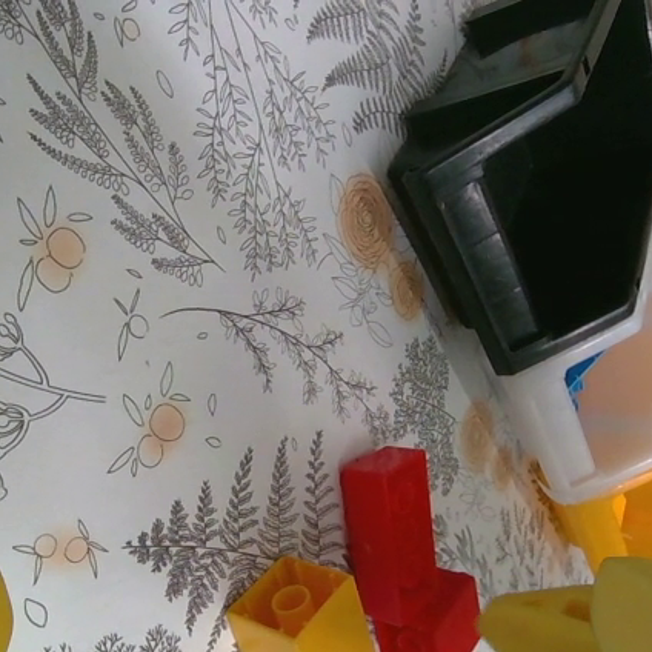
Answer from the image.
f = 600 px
1. The gripper won't move. Which way, right or left in this image, does the black container at (526,172) have to travel to get in line with it?
left
2. The black container at (526,172) stays put; if you carried the red lego at (383,485) there, would you move it right or left across the image?
right
3. Is the red lego at (383,485) at a smaller or larger distance from the camera than the black container at (526,172)? Say closer or farther.
closer
4. Which vertical direction in the image is the black container at (526,172) from the red lego at (383,485)? Answer up or down.
up
